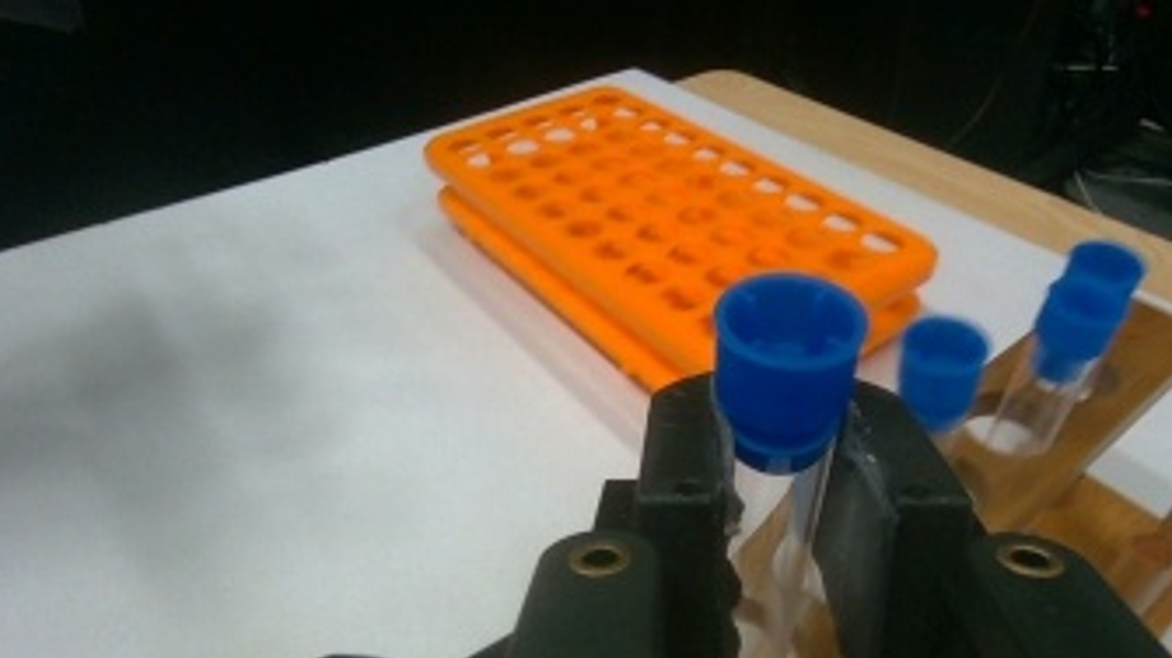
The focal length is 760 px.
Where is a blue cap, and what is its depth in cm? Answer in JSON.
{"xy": [792, 320], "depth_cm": 7.4}
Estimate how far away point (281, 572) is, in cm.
25.5
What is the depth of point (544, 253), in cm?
32.7
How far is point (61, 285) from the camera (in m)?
0.381
